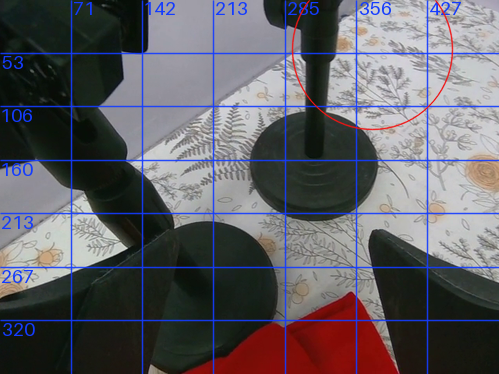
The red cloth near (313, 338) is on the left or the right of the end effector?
Right

